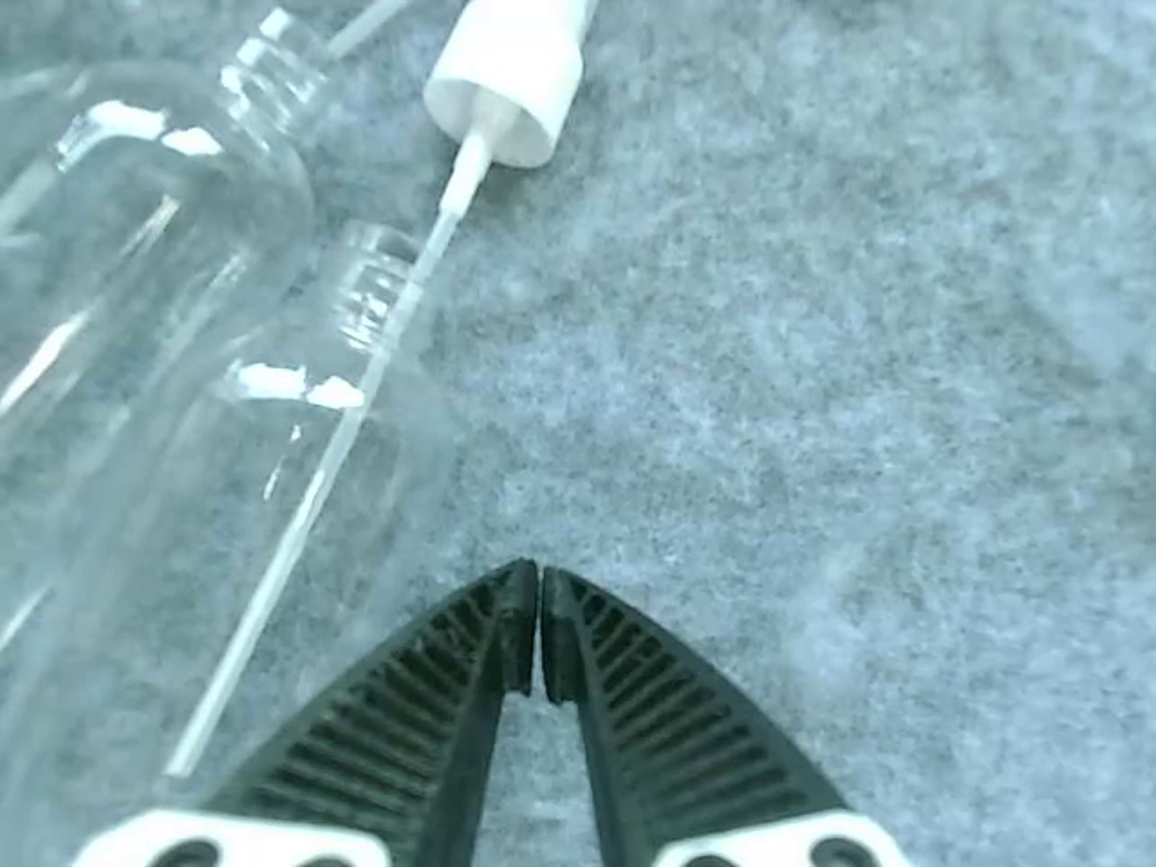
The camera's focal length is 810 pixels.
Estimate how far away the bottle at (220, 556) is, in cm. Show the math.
Physical span ≈ 4.8 cm
Opposite edges: (120, 450), (314, 655)
Apparent span = sqrt((314 - 120)^2 + (655 - 450)^2) = 282 px
Depth = focal length * physical span / apparent span = 810 * 4.8 / 282 = 13.8 cm
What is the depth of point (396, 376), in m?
0.139
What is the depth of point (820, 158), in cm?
14.5
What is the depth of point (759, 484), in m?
0.136
